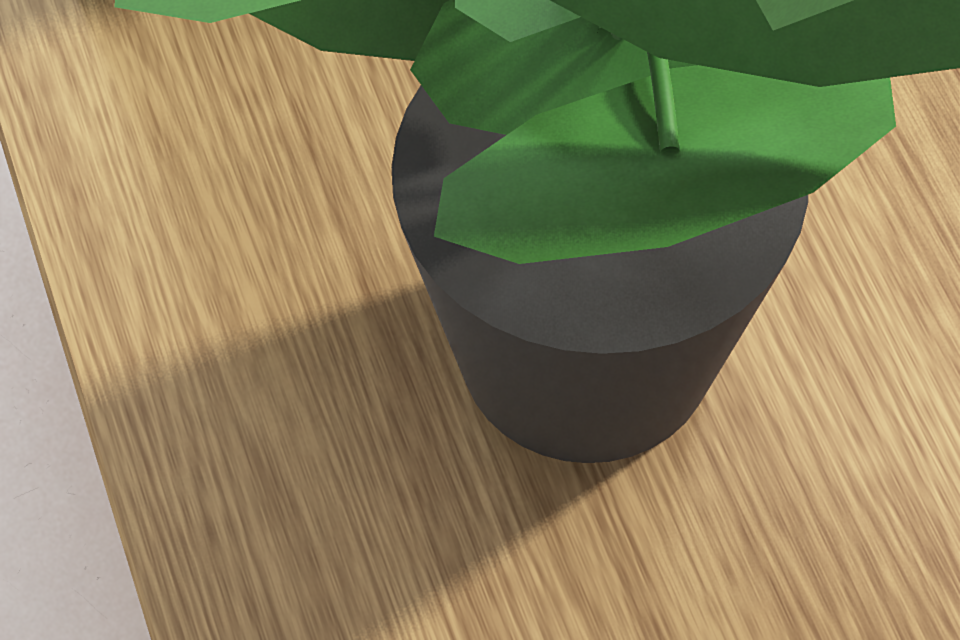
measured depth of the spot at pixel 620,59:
0.519m
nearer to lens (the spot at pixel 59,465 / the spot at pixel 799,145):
the spot at pixel 799,145
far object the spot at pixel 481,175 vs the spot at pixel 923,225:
the spot at pixel 923,225
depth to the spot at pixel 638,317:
0.581m
